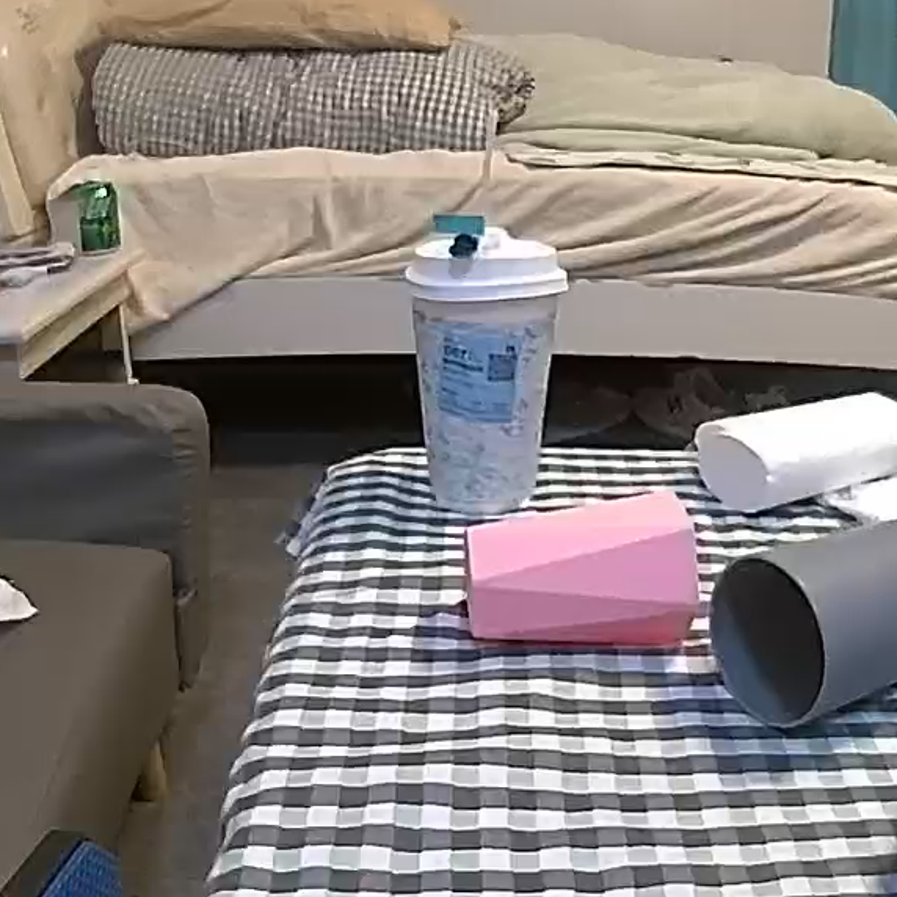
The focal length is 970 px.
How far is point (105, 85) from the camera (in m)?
1.58
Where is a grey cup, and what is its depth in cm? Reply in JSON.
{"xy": [839, 617], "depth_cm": 34.9}
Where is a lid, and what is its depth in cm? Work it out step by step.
Position in the image: (486, 270)
Edges: (415, 258), (557, 263)
Size in pixels = √((557 − 415)² + (263 − 258)²) = 142 px
True size ≈ 7.4 cm
Distance from the camera = focal length × true size ÷ size in pixels = 970 × 7.4 ÷ 142 = 50.5 cm
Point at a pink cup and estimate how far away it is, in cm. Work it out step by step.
Position in the image: (581, 570)
Edges: (464, 570), (697, 570)
Size in pixels = 697 − 464 = 233 px
True size ≈ 9.8 cm
Distance from the camera = focal length × true size ÷ size in pixels = 970 × 9.8 ÷ 233 = 40.8 cm
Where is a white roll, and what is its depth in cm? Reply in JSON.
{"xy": [808, 450], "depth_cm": 54.6}
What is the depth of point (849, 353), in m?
1.67
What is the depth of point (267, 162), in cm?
155.4
